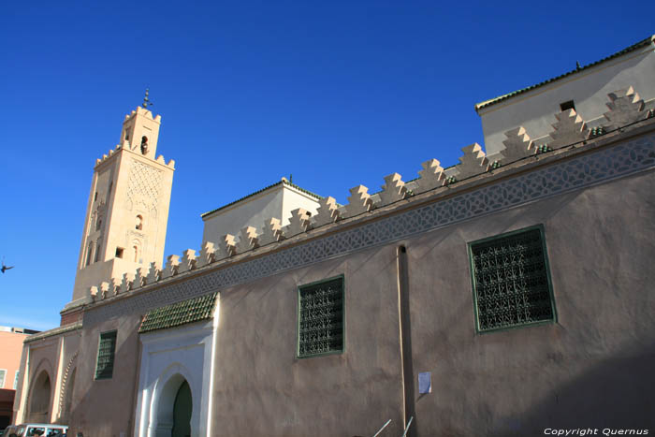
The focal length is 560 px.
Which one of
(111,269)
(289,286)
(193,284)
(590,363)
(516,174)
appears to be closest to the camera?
(590,363)

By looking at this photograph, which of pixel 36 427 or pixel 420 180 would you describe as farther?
pixel 36 427

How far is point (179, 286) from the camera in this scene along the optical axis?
11133 mm

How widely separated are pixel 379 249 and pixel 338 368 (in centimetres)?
171

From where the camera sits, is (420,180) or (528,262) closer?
(528,262)

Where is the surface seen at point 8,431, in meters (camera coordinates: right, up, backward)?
(-7.41, -4.96, -12.95)

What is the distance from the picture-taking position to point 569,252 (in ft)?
19.4

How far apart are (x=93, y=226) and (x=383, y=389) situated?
1961 centimetres

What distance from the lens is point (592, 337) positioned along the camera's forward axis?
5.50 m

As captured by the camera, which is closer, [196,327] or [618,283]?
[618,283]

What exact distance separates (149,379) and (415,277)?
20.9 ft

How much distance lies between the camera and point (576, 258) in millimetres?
5836

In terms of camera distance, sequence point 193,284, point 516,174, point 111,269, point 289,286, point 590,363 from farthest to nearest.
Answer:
point 111,269, point 193,284, point 289,286, point 516,174, point 590,363

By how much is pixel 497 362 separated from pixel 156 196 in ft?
67.9

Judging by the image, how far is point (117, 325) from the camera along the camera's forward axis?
12.5 m

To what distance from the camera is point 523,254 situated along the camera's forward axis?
628 cm

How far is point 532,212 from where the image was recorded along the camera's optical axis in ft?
20.7

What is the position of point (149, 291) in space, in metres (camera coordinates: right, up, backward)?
(-3.83, -1.57, -11.95)

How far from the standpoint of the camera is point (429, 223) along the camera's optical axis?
7227mm

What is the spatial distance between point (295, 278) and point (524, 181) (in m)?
3.85

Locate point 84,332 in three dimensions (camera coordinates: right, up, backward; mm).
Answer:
(-5920, -2783, -13570)

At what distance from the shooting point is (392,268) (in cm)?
741

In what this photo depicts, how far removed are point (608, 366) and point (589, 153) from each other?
2251mm
